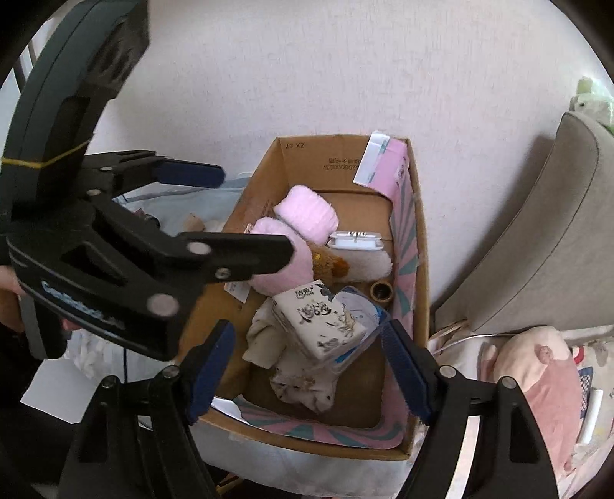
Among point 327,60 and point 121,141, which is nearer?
point 327,60

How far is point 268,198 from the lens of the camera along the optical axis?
26.0cm

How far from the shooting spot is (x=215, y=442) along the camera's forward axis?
0.177m

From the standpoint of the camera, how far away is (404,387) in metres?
0.078

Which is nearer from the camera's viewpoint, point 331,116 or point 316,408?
point 316,408

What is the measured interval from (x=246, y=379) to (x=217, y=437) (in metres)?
0.078

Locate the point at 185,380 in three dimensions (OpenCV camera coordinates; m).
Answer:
(-0.041, 0.042, 0.066)

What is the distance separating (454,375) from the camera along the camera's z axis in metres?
0.065

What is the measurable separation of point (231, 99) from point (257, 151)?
0.303 feet

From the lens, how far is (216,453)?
0.170m

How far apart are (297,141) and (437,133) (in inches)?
7.47

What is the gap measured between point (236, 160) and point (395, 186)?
0.789ft

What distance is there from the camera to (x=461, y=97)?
0.194 meters

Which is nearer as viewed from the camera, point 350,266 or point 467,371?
point 350,266

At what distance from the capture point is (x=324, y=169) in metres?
0.271

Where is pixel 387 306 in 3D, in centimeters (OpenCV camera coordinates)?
(8.3, 4.6, 21.9)

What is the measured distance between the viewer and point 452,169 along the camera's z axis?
0.933ft

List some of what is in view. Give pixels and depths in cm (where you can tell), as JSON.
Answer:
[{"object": "crumpled cloth", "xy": [269, 337], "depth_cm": 18.7}, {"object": "tissue pack", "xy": [319, 318]}, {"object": "cardboard box", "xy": [347, 161], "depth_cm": 25.5}, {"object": "clear plastic tub", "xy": [361, 331]}]
